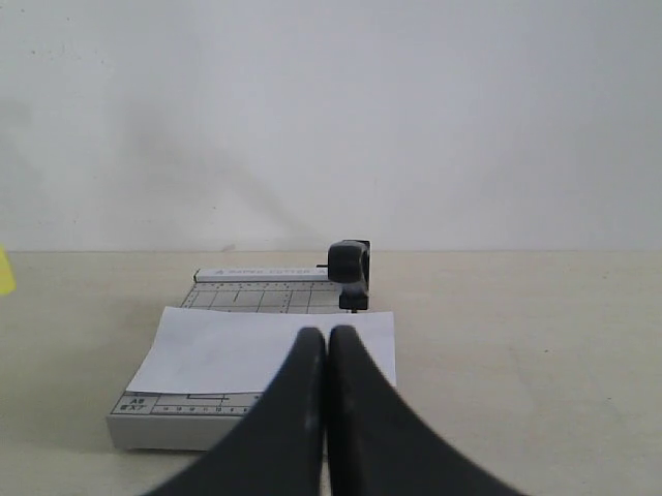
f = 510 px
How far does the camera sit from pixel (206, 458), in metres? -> 0.067
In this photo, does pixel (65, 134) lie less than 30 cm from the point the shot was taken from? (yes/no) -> No
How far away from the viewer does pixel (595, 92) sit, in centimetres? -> 58.9
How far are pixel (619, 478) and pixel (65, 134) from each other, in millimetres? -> 699
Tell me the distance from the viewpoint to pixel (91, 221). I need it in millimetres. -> 726
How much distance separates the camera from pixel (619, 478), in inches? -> 13.8
